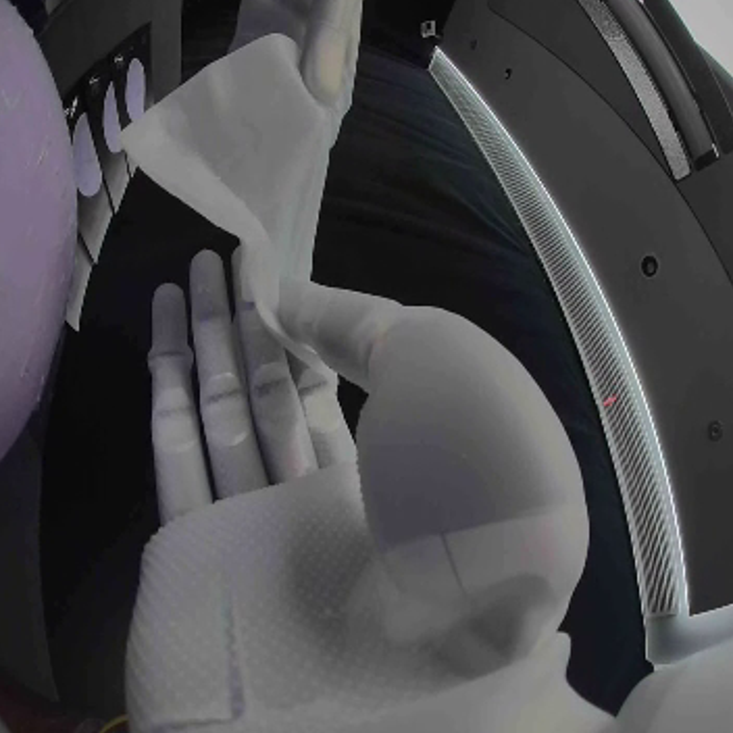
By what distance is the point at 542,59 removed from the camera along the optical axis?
4.248 feet

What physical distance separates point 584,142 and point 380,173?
128.6cm

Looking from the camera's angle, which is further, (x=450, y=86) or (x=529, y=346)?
(x=450, y=86)

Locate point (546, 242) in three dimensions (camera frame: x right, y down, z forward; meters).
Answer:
(1.022, -0.544, 1.322)

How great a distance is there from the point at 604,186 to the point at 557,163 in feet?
1.173

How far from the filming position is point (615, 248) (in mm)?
1010

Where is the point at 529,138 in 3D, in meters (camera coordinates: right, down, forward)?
(1.116, -1.218, 1.445)

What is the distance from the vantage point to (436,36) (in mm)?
2260

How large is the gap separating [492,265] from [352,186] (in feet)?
2.194

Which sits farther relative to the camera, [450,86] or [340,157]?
[450,86]

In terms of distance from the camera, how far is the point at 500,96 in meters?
1.640

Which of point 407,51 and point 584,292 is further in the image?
point 407,51

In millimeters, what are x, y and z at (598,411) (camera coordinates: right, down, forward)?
(1122, 200, 1083)

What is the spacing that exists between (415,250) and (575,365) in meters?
0.937

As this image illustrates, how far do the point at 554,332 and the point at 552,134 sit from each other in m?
1.095

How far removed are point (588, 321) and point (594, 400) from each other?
318 mm

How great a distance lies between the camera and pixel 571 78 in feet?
3.711

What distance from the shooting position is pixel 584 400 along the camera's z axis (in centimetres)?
107.9

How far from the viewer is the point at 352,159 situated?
102.8cm

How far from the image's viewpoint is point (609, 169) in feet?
3.309

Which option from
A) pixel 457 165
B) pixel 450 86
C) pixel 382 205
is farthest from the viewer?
pixel 450 86

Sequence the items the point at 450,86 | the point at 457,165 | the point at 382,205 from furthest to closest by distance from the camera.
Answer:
1. the point at 450,86
2. the point at 457,165
3. the point at 382,205

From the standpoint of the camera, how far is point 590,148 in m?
1.095
